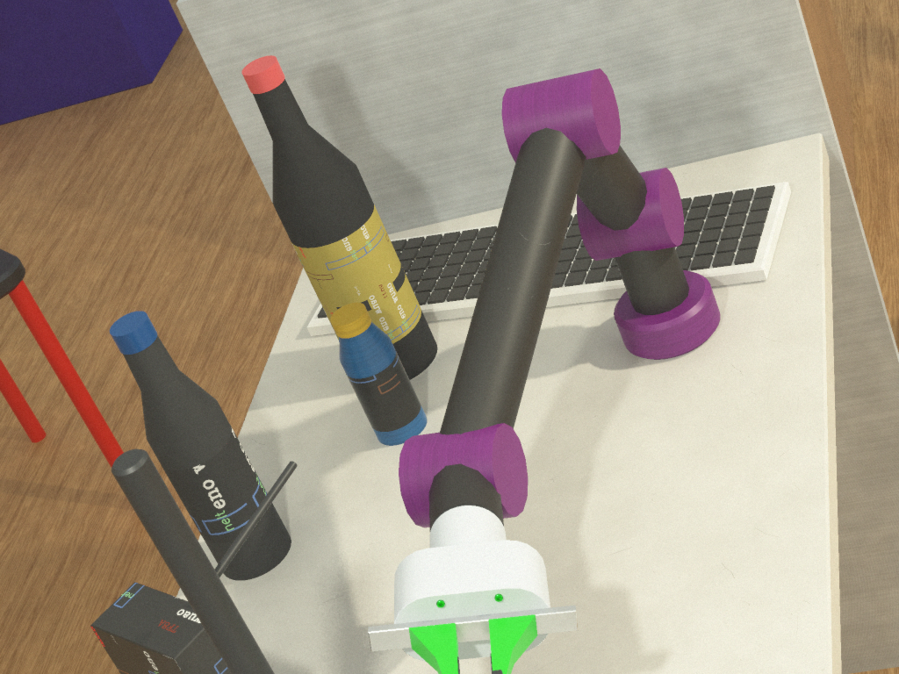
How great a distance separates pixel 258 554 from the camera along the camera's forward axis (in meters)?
1.41

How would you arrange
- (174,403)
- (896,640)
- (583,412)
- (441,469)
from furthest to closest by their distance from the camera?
(896,640), (583,412), (174,403), (441,469)

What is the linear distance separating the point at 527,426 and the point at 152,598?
1.328ft

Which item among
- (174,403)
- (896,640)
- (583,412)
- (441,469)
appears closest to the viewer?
(441,469)

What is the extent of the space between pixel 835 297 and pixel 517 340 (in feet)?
2.05

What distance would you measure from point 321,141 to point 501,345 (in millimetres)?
333

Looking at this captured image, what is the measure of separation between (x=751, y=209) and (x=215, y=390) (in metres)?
1.64

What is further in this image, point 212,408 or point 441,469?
point 212,408

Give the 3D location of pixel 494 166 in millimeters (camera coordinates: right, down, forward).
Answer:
(43, -162, 1734)

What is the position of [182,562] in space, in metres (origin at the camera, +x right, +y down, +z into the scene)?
(-0.144, 0.121, 0.984)

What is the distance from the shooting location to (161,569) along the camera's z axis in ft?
8.86

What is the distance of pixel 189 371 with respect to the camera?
3.15 m

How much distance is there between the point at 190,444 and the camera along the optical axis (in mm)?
1353

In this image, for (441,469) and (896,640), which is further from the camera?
(896,640)

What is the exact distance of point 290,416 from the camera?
1.59 m

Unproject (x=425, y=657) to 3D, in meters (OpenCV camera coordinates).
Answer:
(-0.014, 0.186, 1.060)

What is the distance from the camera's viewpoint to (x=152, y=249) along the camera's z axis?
3587 mm

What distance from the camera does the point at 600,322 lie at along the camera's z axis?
5.047ft

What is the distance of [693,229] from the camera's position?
1.57 meters

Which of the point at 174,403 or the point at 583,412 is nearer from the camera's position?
the point at 174,403

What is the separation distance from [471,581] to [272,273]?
229.3cm

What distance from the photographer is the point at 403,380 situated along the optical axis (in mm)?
1480

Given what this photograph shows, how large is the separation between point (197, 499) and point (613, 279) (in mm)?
410
